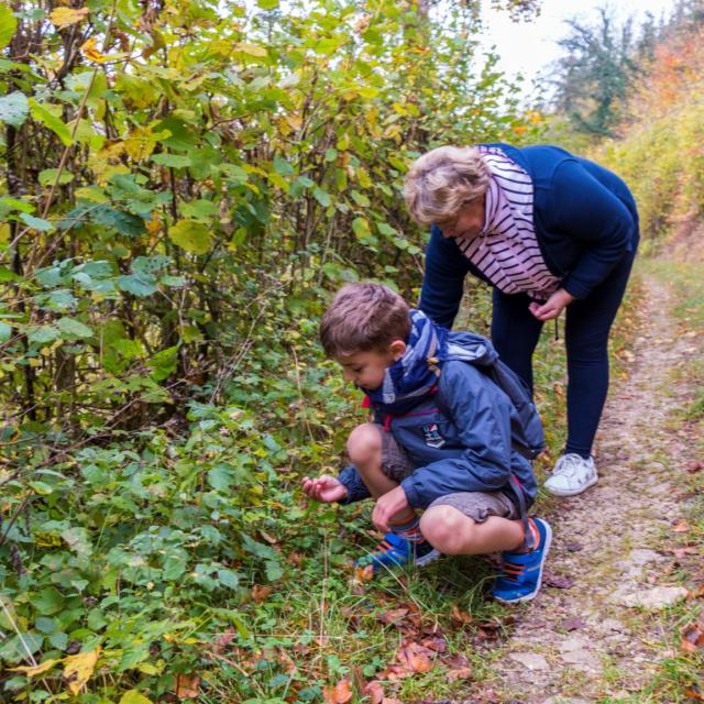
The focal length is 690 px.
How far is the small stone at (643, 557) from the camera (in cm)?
255.1
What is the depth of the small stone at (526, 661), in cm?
208.0
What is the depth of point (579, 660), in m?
2.05
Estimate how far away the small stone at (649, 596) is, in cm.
224.6
